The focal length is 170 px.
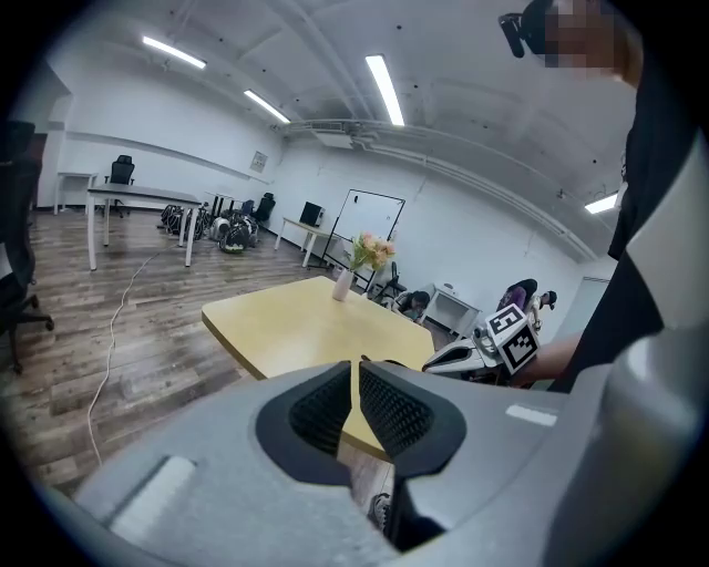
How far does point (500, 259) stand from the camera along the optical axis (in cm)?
264.8

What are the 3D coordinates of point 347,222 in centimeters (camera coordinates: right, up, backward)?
(-12.5, 110.7, -301.2)

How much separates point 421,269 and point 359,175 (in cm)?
263.5

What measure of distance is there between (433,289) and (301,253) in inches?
128.01

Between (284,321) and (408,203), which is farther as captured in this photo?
(408,203)

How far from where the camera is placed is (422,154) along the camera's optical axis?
2.551 meters

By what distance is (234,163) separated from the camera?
3.360 metres

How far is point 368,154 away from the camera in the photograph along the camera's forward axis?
3480 mm

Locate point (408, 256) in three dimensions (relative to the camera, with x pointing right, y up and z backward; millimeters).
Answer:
(1124, 518, -3351)

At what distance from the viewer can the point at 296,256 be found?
146.25 inches

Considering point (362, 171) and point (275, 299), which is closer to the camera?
point (275, 299)

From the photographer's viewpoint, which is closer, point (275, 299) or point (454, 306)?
point (275, 299)

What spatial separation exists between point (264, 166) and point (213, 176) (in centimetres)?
163.5

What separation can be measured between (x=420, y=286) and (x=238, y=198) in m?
5.396

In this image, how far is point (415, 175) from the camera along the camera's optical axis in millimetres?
3135

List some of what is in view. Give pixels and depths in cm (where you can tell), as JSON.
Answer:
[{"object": "walls", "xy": [155, 122]}, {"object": "whiteboard", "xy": [372, 217], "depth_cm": 265.0}, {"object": "yellow bench", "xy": [290, 323], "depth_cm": 42.2}]

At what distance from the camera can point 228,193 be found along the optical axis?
3671 mm

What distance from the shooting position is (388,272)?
3532mm
